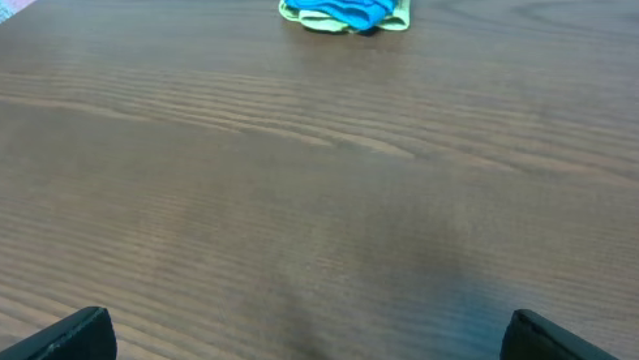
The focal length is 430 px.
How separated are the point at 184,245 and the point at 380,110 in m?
0.189

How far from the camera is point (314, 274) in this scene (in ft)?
0.823

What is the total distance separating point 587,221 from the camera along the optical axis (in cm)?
27.0

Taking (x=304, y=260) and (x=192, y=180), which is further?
(x=192, y=180)

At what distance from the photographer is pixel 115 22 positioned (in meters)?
0.486

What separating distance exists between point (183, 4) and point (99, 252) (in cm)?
35.9

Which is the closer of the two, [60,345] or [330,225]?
[60,345]

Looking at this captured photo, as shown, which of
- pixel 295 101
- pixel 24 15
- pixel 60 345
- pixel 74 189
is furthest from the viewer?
pixel 24 15

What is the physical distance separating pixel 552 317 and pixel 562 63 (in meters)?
0.260

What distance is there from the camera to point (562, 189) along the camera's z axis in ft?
0.943

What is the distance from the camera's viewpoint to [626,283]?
0.788ft

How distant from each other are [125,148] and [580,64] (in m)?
0.402

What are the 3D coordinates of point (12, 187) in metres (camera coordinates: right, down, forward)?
(-0.232, 0.005, 0.309)

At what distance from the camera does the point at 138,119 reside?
35.8 centimetres

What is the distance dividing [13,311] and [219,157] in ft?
0.532

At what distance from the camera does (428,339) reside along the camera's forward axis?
222 mm

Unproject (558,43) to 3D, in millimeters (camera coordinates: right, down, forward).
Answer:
(229, -131, 412)

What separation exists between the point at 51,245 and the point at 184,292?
103 millimetres

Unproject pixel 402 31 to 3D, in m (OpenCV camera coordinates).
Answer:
(0.085, -0.153, 0.439)

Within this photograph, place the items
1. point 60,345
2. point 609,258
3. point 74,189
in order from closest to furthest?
1. point 60,345
2. point 609,258
3. point 74,189

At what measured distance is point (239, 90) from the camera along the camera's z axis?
38.1 cm

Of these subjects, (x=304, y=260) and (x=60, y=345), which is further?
(x=304, y=260)

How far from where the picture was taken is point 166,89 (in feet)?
1.270
